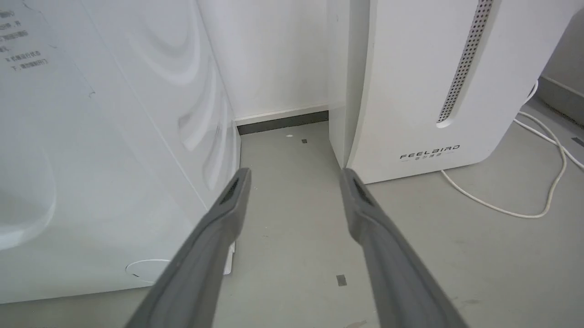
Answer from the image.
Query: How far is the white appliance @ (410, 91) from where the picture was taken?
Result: Roughly 39.4 cm from the viewpoint.
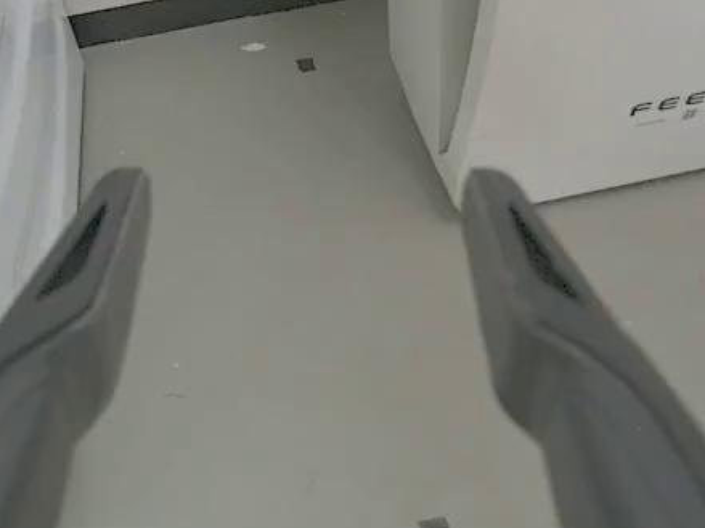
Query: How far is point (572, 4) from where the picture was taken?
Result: Roughly 45.1 cm from the viewpoint.
